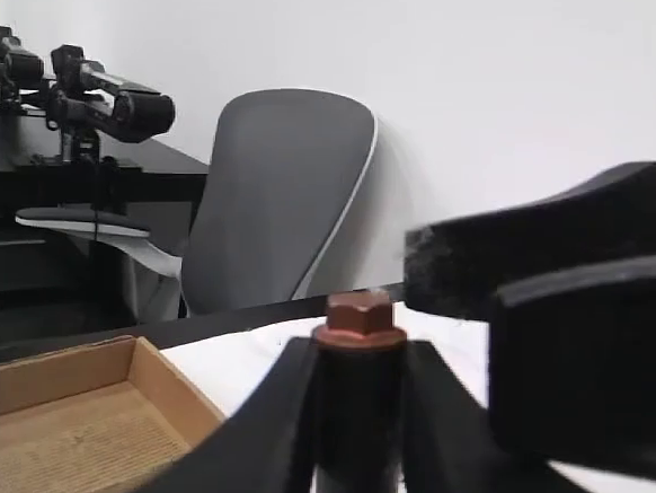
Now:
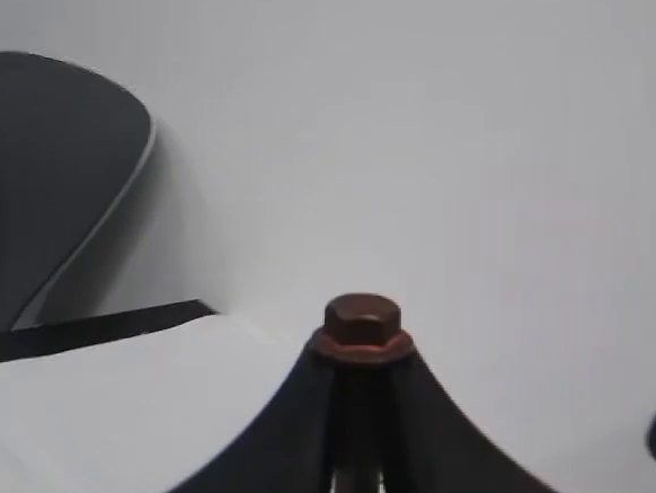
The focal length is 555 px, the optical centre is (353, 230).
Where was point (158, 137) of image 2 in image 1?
[381, 131]
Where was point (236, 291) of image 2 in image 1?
hidden
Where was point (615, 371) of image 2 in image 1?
out of view
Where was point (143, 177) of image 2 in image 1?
[373, 171]
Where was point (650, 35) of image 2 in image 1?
out of view
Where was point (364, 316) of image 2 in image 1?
moved
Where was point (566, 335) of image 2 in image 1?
out of view
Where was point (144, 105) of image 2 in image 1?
[367, 105]
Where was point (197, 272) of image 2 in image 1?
hidden
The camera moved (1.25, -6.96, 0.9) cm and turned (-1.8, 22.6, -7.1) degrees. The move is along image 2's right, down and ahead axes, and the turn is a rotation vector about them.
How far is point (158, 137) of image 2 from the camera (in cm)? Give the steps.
In image 1: (381, 131)
Lens distortion: small
With the camera's turn undone = (381, 131) rotated by (1.8, -22.6, 7.1) degrees = (169, 97)
Disparity in y = 97 - 137 = -40 px
Pixels from centre = 97 - 230 = -133 px
Depth = (focal length * move down - pixels from centre * move ahead) / disparity = (555 * (-6.96) - (-133) * 0.9) / (-40) = (-3862.8 - (-119.7)) / (-40) = -3743.1 / (-40) = 93.6 cm
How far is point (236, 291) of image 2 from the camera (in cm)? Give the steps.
In image 1: hidden, so can't triangulate
Depth ~ 85.5 cm
